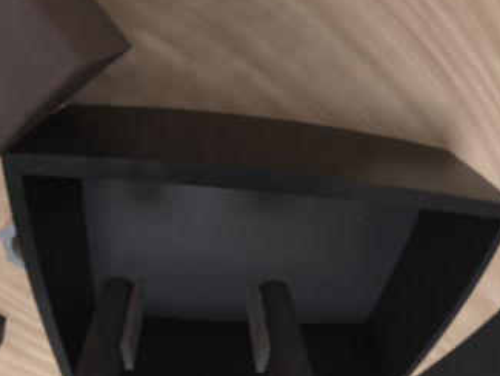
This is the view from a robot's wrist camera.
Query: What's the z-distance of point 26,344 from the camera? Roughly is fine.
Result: about 0.16 metres
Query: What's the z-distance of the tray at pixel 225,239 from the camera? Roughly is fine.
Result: about 0.13 metres
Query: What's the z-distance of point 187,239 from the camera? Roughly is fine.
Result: about 0.13 metres
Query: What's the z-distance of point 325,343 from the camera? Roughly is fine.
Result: about 0.15 metres
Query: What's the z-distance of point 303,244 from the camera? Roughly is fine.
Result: about 0.14 metres
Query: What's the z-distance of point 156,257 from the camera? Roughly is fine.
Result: about 0.13 metres
